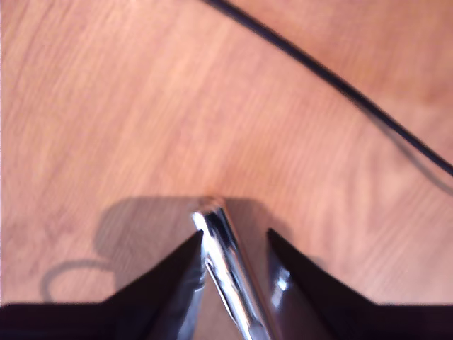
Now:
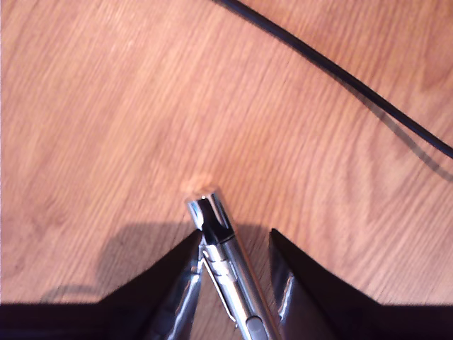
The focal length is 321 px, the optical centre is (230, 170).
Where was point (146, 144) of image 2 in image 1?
[154, 155]
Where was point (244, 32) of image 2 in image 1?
[252, 46]
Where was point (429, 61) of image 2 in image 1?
[434, 76]
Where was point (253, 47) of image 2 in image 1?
[261, 60]
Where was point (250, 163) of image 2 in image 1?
[255, 174]
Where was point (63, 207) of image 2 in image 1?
[73, 215]
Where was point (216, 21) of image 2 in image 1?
[225, 35]
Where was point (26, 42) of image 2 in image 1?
[37, 54]
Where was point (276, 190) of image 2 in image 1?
[280, 201]
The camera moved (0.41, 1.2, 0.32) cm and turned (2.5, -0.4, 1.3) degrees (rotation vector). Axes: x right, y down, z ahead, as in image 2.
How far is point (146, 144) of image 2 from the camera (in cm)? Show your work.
In image 1: (154, 155)
Lens distortion: small
Without the rotation = (154, 155) rotated by (-2.5, 0.4, -1.3) degrees = (156, 171)
Shift in y = 171 − 144 = 27 px
Pixels from centre = 171 − 170 = 1 px
Depth = (focal length × move down − pixels from centre × move ahead) / shift = (321 × 1.2 − 1 × 0.32) / 27 = (385.2 − 0.32) / 27 = 384.88 / 27 = 14.3 cm
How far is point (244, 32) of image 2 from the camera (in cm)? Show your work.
In image 1: (252, 46)
Lens distortion: small
Without the rotation = (252, 46) rotated by (-2.5, 0.4, -1.3) degrees = (251, 61)
Shift in y = 61 − 32 = 29 px
Pixels from centre = 61 − 170 = -109 px
Depth = (focal length × move down − pixels from centre × move ahead) / shift = (321 × 1.2 − (-109) × 0.32) / 29 = (385.2 − (-34.88)) / 29 = 420.08 / 29 = 14.5 cm
